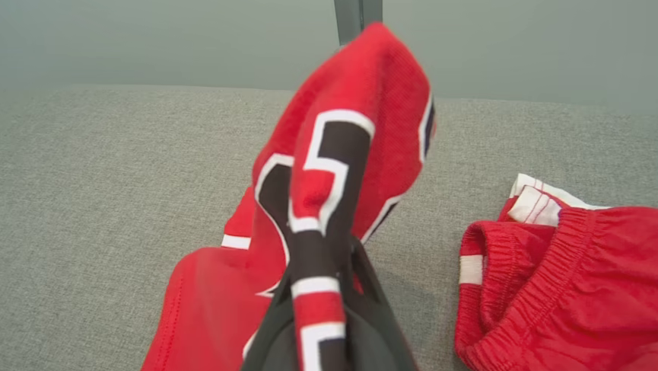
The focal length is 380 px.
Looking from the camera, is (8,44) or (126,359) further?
(8,44)

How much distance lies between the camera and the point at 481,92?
0.612 metres

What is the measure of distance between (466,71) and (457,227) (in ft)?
1.349

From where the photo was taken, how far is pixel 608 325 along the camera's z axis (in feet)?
0.581

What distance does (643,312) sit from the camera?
0.583 feet

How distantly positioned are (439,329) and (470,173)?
12.0 centimetres

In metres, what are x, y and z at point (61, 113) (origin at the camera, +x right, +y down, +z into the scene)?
(-0.280, -0.075, 0.382)

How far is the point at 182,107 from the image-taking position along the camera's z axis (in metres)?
0.362

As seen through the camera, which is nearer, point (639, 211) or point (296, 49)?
point (639, 211)

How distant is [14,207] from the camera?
1.008 ft

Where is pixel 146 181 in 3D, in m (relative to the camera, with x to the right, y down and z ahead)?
(-0.151, -0.003, 0.305)

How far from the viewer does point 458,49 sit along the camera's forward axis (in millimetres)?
559

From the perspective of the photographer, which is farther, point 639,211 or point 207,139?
point 207,139

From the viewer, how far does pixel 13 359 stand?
8.94 inches

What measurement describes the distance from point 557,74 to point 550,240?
0.439m

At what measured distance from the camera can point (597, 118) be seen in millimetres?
309

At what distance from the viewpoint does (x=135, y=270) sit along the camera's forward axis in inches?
10.04

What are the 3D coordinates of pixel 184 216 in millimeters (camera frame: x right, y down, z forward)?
(-109, 24, 278)

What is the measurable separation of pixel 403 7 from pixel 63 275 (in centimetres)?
50.9

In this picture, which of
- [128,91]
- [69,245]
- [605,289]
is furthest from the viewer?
[128,91]

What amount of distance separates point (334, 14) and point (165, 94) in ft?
0.947

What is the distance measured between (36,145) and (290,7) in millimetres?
372

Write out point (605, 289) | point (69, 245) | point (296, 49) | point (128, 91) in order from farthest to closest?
1. point (296, 49)
2. point (128, 91)
3. point (69, 245)
4. point (605, 289)
